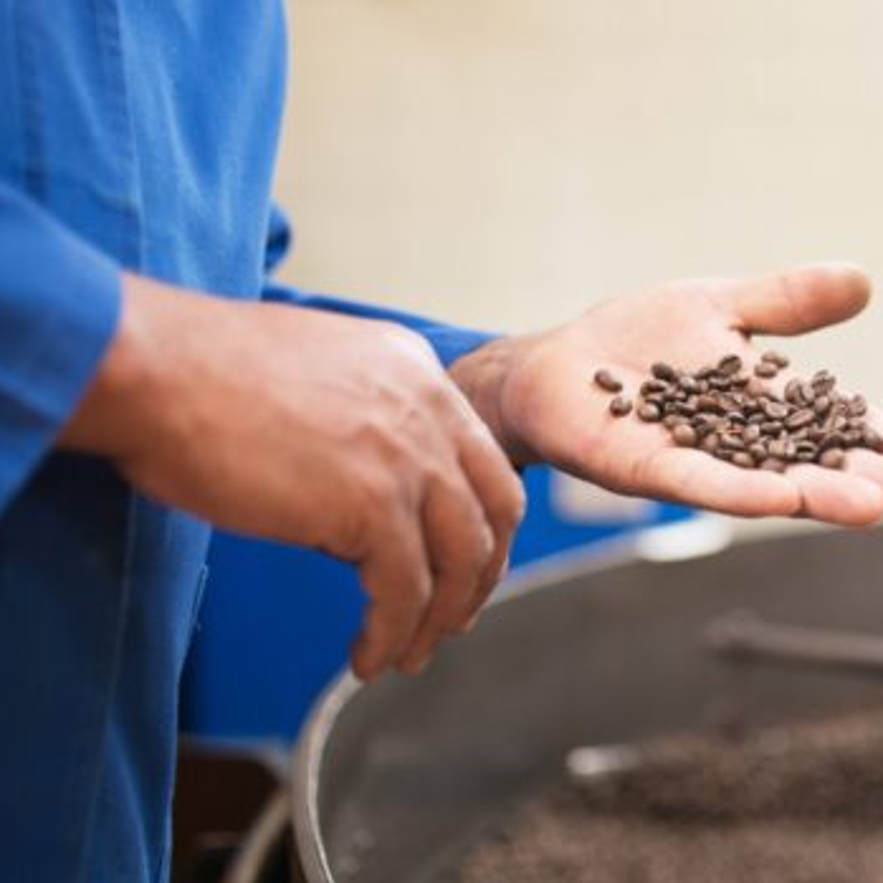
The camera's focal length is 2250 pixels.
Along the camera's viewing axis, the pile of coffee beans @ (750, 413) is 79.0 cm out.
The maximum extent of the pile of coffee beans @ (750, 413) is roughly 10.0 cm.
